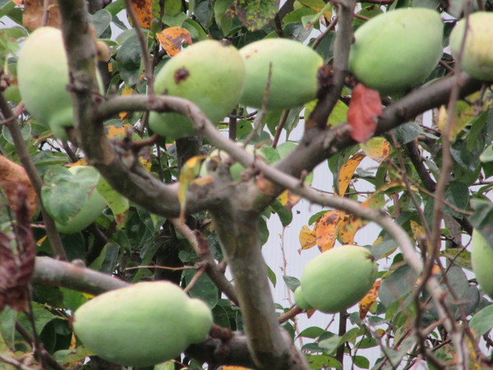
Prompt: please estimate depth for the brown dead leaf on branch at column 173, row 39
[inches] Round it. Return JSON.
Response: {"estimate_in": 62}

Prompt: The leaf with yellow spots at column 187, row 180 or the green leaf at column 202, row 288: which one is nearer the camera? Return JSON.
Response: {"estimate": "leaf with yellow spots"}

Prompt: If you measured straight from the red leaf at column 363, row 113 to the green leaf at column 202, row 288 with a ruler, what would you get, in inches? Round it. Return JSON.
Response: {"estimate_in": 24}

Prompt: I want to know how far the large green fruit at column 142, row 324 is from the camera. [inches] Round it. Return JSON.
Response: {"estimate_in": 41}

